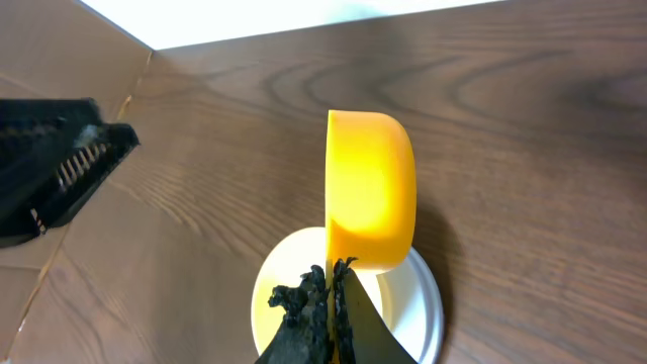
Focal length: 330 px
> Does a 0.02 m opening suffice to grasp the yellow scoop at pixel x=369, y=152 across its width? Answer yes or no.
No.
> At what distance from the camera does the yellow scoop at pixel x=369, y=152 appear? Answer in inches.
4.3
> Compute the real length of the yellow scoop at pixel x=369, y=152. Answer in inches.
2.2
